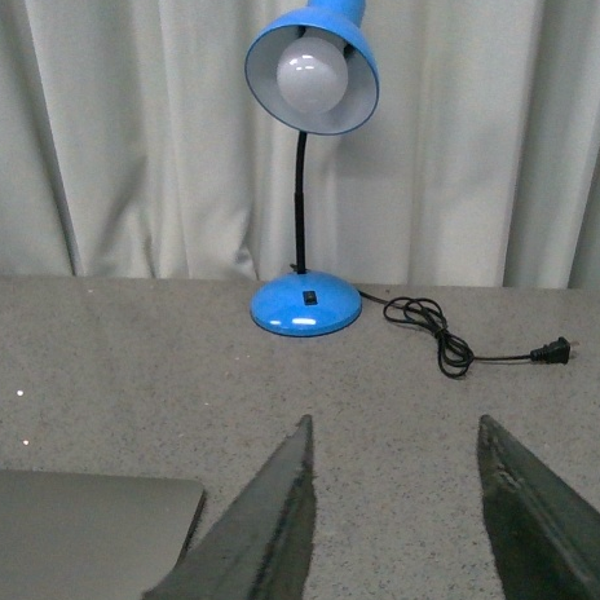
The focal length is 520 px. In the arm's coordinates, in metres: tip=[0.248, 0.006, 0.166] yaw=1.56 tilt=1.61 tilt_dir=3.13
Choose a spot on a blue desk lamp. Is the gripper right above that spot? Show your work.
Blue desk lamp: pixel (309, 64)
Spot straight below the gripper: below the picture
Gap right in the picture ≈ -0.034 m
Gap up in the picture ≈ 0.366 m
Picture right, in the arm's axes = (cos(yaw), sin(yaw)) = (cos(1.56), sin(1.56)) = (0.011, 1.000)
Picture up, in the arm's axes = (-sin(yaw), cos(yaw)) = (-1.000, 0.011)
Move = gap right * picture right + gap up * picture up = -0.034 * (0.011, 1.000) + 0.366 * (-1.000, 0.011) = (-0.366, -0.030) m
Goal = tip + move = (0.248, 0.006) + (-0.366, -0.030) = (-0.118, -0.024) m
Length of the move = sqrt((-0.366)^2 + (-0.030)^2) = 0.367 m
Lined up (within 0.02 m)? 0.367 >= 0.02, so no
